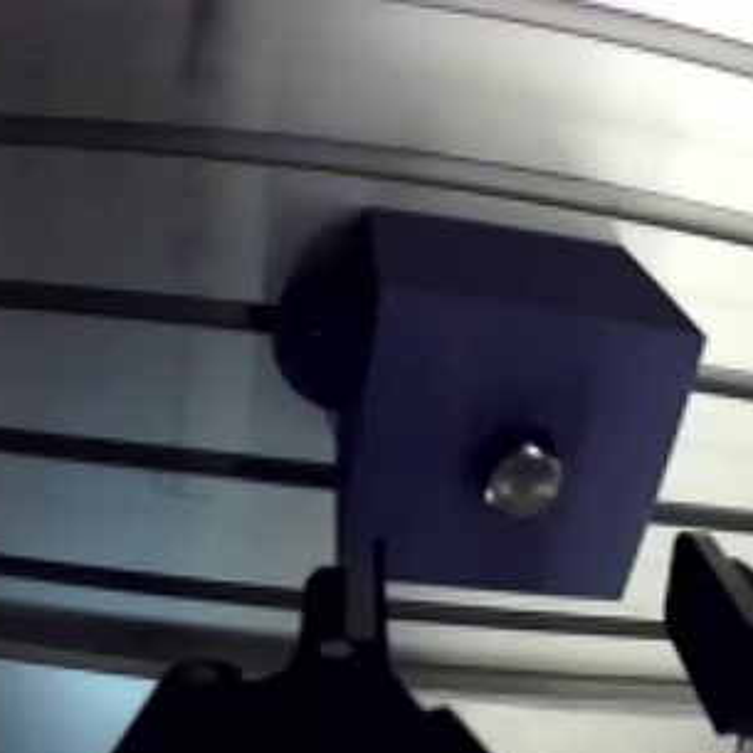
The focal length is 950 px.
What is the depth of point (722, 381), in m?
0.29
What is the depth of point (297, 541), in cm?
31.1
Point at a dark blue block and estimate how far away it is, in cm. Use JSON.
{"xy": [512, 329], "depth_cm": 20.1}
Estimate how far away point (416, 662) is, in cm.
34.1
